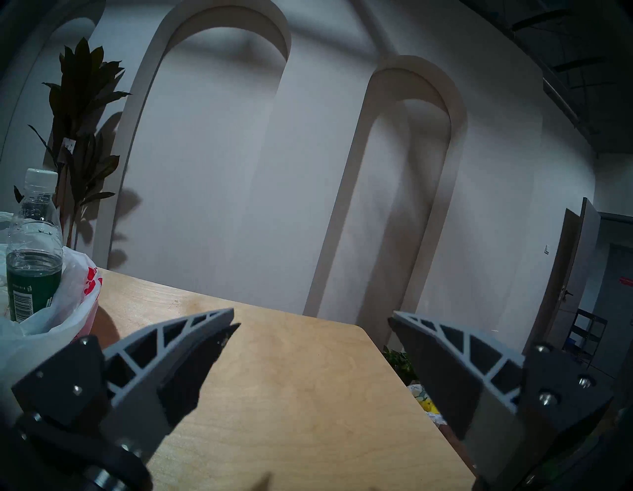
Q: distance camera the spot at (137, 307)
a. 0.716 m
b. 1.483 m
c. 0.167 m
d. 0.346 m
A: d
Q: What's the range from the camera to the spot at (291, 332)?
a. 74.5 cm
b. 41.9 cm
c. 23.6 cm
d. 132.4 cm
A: b
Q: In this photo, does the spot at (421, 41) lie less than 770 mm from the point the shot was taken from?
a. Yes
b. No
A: b
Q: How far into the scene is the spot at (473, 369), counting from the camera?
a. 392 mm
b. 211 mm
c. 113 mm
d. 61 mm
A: d
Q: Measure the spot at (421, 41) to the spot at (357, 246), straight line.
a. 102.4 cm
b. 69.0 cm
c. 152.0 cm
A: c
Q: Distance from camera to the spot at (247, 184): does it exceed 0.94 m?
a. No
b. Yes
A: b
